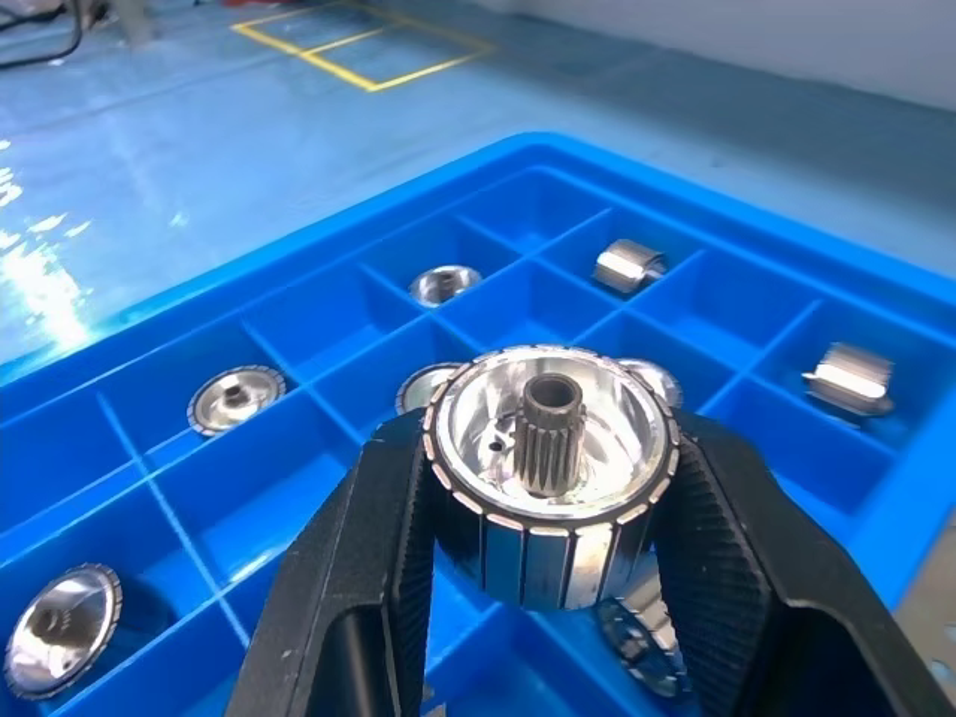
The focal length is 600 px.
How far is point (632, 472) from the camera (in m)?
0.080
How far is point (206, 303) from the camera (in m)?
0.212
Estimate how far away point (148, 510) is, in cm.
17.5
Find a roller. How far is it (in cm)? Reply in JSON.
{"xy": [551, 475], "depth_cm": 7.9}
